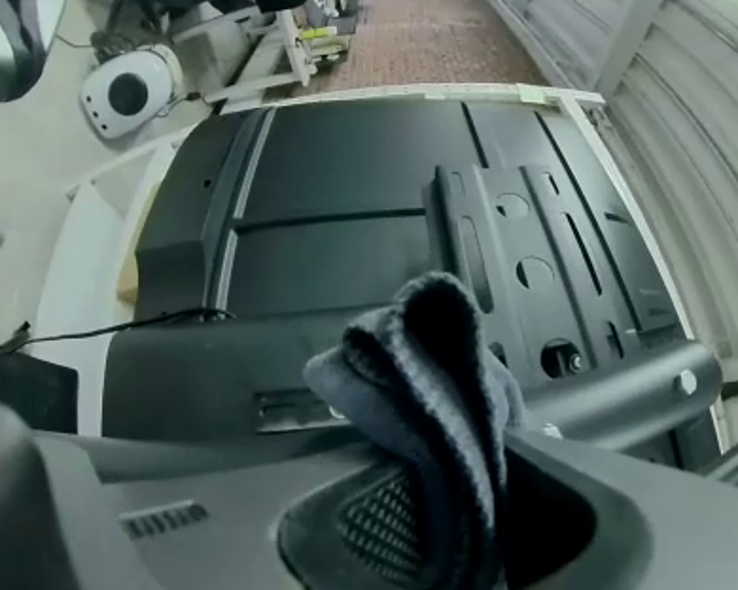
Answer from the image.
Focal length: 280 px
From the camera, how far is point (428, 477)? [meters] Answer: 0.077 m
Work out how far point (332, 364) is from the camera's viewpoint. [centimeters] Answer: 9.8 cm
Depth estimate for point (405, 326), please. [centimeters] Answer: 8.0 cm
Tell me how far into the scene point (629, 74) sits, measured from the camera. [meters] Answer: 1.115 m
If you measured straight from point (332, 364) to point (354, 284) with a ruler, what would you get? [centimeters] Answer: 19.7 cm
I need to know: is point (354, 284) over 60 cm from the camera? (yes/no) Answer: No
